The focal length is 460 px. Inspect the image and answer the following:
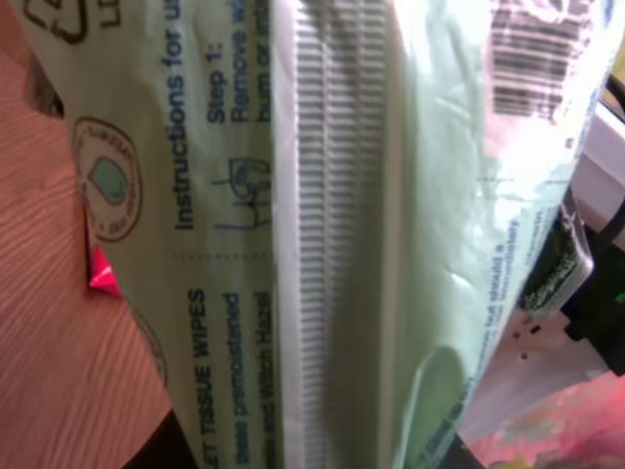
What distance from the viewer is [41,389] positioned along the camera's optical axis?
0.382 m

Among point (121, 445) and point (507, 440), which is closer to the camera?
point (121, 445)

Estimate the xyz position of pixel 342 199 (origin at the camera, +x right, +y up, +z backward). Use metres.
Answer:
(0.004, 0.004, -0.054)

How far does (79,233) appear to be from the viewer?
0.565m

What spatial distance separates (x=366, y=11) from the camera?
4.9 centimetres

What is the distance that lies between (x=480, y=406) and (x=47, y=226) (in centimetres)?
49.5

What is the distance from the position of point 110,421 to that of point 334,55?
45.5 cm

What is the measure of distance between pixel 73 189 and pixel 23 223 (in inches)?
5.16

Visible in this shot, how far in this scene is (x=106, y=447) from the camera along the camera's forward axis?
0.394m

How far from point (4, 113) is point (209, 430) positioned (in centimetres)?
71.5

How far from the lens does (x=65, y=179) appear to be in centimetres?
62.0

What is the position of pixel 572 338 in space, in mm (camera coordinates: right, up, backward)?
(186, -75, -333)

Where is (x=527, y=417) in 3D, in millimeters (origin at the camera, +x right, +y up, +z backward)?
(586, -500, -1268)

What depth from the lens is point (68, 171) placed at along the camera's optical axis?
0.640 metres

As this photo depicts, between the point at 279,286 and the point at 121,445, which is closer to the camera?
the point at 279,286

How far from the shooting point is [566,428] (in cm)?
127.5

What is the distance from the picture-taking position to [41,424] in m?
0.361

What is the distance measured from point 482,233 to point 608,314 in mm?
325

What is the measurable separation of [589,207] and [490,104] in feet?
0.940

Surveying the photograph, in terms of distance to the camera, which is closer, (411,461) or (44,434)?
(411,461)

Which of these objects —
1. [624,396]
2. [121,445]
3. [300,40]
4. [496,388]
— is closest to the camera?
[300,40]

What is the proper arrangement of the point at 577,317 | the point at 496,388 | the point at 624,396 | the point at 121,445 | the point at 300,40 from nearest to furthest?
the point at 300,40
the point at 577,317
the point at 496,388
the point at 121,445
the point at 624,396

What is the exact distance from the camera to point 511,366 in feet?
1.137
